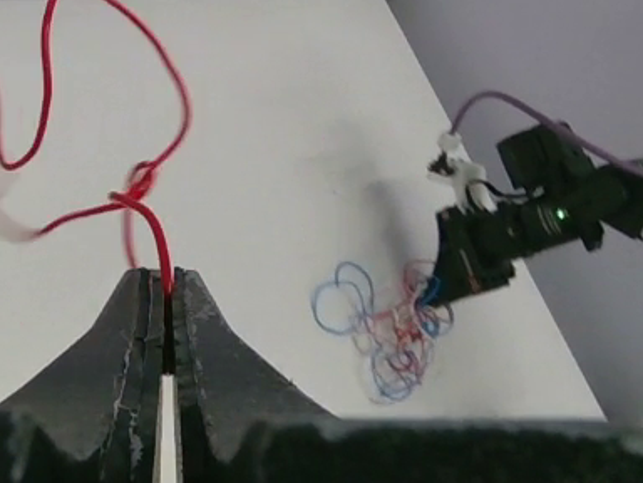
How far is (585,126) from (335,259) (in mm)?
415

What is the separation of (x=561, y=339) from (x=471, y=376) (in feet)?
0.706

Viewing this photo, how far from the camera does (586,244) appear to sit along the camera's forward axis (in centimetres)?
78.4

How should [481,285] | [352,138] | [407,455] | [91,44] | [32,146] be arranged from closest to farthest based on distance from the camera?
[407,455]
[32,146]
[91,44]
[481,285]
[352,138]

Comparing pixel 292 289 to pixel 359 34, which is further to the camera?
pixel 359 34

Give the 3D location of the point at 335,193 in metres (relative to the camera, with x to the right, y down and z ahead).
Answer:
(0.014, -0.057, 0.893)

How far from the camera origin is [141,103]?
0.753 meters

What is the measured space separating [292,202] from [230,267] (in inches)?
5.23

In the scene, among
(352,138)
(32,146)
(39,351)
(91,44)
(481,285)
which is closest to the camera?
(39,351)

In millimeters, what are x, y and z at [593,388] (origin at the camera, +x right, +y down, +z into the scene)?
(372, 203, 1114)

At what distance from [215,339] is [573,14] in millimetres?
1016

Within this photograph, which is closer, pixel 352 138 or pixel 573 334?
pixel 352 138

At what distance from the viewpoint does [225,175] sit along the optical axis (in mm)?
791

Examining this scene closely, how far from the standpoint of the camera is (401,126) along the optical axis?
1034mm

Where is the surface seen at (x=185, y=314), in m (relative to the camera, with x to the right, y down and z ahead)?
(-0.021, 0.011, 0.110)

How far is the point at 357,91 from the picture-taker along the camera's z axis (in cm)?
100.2

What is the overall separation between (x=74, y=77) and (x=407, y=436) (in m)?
0.741

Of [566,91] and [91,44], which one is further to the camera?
[566,91]

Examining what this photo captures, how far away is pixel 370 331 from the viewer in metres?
0.843

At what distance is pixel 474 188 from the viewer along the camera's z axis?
84.7 centimetres

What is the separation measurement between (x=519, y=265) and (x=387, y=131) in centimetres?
26.6

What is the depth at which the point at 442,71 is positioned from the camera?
1.147 m

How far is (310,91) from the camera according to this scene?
940mm
